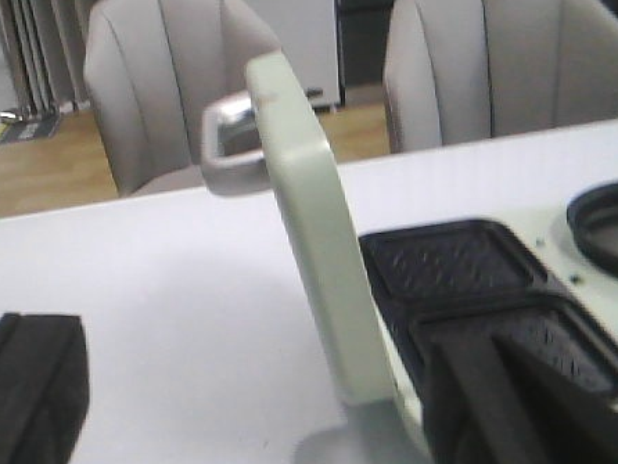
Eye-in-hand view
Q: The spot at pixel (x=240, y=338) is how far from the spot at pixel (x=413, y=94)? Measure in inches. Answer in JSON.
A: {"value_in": 32.9}
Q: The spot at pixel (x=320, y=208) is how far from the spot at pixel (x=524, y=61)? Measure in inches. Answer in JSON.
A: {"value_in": 46.7}
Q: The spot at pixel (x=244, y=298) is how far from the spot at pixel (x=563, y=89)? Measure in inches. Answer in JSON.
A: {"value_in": 38.1}
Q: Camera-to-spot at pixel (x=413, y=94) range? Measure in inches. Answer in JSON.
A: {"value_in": 51.3}
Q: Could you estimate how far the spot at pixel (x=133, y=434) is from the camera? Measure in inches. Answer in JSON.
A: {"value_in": 19.6}
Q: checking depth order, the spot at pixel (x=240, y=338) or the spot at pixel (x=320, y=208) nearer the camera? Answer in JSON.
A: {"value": "spot at pixel (x=320, y=208)"}
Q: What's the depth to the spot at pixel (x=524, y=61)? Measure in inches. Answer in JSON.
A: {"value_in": 54.0}
